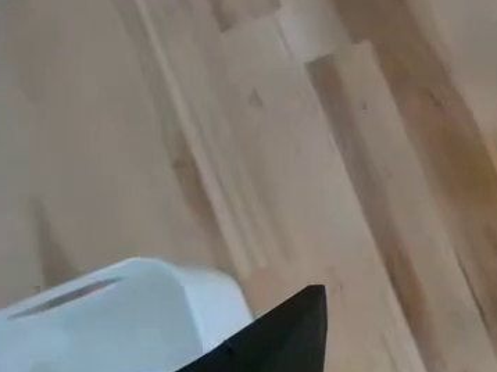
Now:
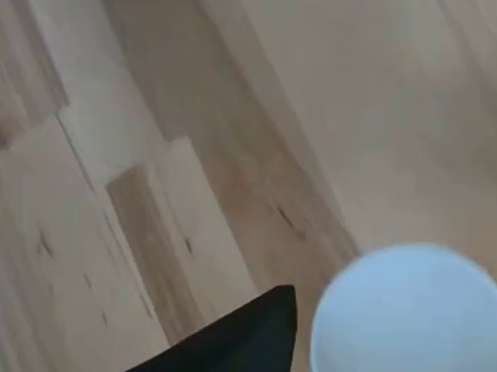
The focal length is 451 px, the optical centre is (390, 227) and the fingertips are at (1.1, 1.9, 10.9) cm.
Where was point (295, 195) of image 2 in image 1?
[436, 80]
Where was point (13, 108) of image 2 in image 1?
[233, 2]
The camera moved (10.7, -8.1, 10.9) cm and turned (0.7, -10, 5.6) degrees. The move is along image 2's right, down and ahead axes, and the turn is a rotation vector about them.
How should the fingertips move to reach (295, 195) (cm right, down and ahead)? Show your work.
In image 1: (436, 80)
Lens distortion: small
With the camera's turn undone = (436, 80) rotated by (-0.7, 10, -5.6) degrees = (502, 74)
Shift in x = 502 − 295 = 207 px
Pixels from centre = 502 − 390 = 112 px
Depth = (focal length × move right − pixels from centre × move ahead) / shift = (451 × 10.7 − 112 × 10.9) / 207 = (4825.7 − 1220.8) / 207 = 3604.9 / 207 = 17.4 cm
Right of the camera = (x − centre x) × depth / focal length = (295 − 390) × 17.4 / 451 = -3.7 cm
Down from the camera = (y − centre y) × depth / focal length = (195 − 227) × 17.4 / 451 = -1.2 cm
Offset = (right, down, depth) − fingertips = (-3.7, -1.2, 17.4) − (1.1, 1.9, 10.9) = (-4.8, -3.1, 6.5) cm
Between the fingers? no
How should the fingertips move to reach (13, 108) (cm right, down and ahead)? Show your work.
In image 1: (233, 2)
Lens distortion: small
With the camera's turn undone = (233, 2) rotated by (-0.7, 10, -5.6) degrees = (298, 31)
Shift in x = 298 − 13 = 285 px
Pixels from centre = 298 − 390 = -92 px
Depth = (focal length × move right − pixels from centre × move ahead) / shift = (451 × 10.7 − (-92) × 10.9) / 285 = (4825.7 − (-1002.8)) / 285 = 5828.5 / 285 = 20.5 cm
Right of the camera ≈ -17.4 cm
Down from the camera ≈ -5.5 cm
Offset = (right, down, depth) − fingertips = (-17.4, -5.5, 20.5) − (1.1, 1.9, 10.9) = (-18.5, -7.4, 9.6) cm
Between the fingers? no
